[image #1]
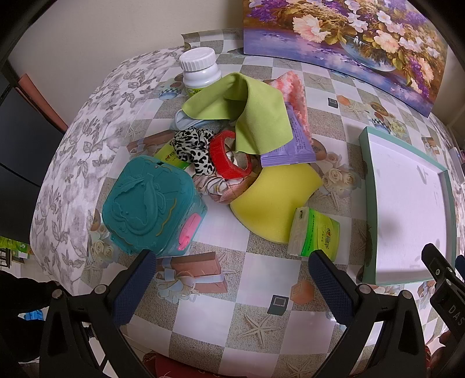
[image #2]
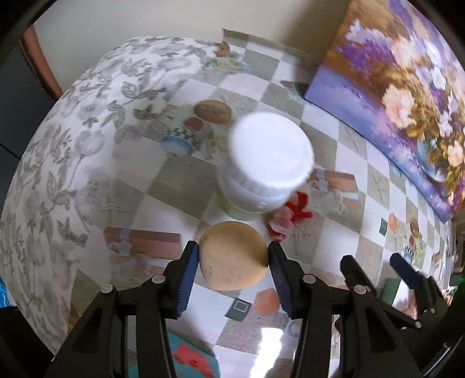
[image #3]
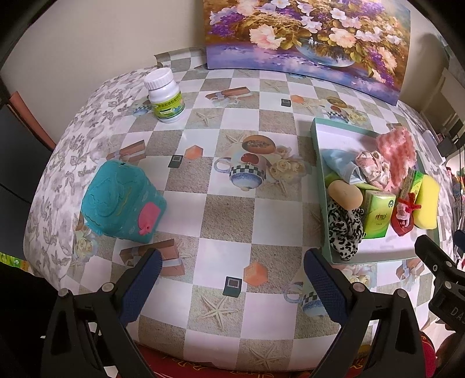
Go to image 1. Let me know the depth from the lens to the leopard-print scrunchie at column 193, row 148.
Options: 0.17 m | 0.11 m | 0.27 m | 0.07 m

0.17 m

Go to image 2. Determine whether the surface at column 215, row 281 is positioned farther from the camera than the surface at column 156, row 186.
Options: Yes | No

No

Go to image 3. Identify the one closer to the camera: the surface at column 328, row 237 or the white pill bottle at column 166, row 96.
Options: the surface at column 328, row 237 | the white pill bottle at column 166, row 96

the surface at column 328, row 237

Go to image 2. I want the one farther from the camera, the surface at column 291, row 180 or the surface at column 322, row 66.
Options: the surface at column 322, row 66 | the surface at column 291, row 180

the surface at column 322, row 66

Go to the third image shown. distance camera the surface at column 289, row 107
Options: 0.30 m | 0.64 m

0.30 m

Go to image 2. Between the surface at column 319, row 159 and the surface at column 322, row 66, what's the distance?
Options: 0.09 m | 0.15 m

0.15 m

